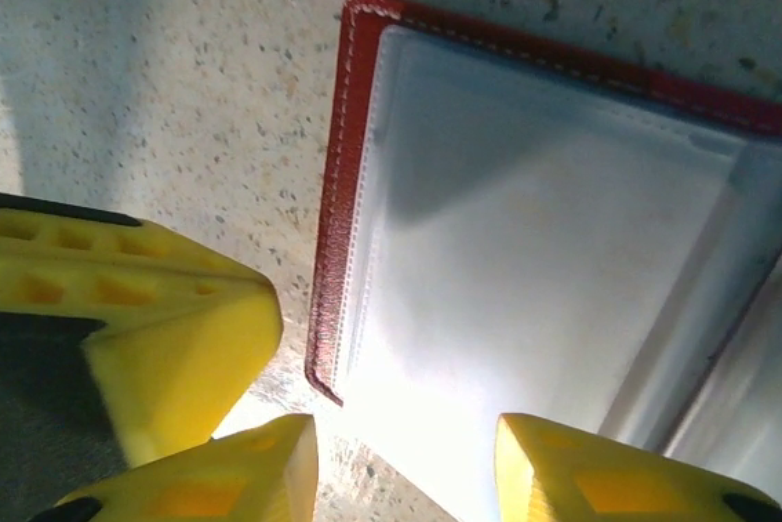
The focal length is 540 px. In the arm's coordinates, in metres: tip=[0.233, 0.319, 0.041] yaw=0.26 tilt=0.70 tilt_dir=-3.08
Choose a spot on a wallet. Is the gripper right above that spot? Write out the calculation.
Wallet: pixel (563, 227)
Spot straight below the gripper: (466, 391)
Offset right in the picture ≈ 0.018 m
Offset up in the picture ≈ 0.038 m
Picture right, in the arm's axes = (cos(yaw), sin(yaw)) = (cos(0.26), sin(0.26)) = (0.966, 0.257)
Picture up, in the arm's axes = (-sin(yaw), cos(yaw)) = (-0.257, 0.966)
Move = offset right × picture right + offset up × picture up = 0.018 × (0.966, 0.257) + 0.038 × (-0.257, 0.966) = (0.008, 0.041) m
New position = tip + move = (0.233, 0.319) + (0.008, 0.041) = (0.241, 0.360) m
Distance to move = √(0.008² + 0.041²) = 0.042 m
Lined up (within 0.02 m)? 0.042 ≥ 0.02, so no
